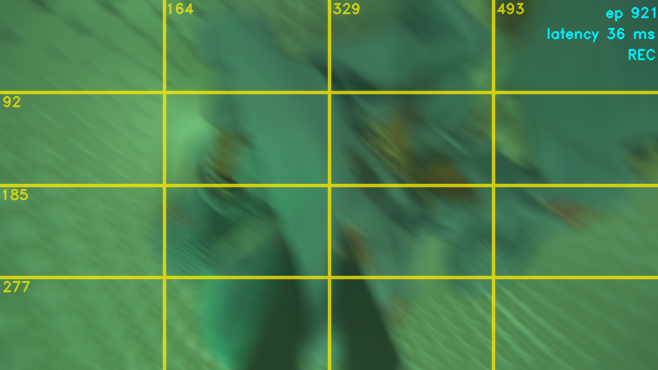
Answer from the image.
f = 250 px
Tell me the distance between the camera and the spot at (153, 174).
143 mm.
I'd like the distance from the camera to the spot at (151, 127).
136 mm.
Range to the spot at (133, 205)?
135 mm.
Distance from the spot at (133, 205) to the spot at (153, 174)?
20 mm.
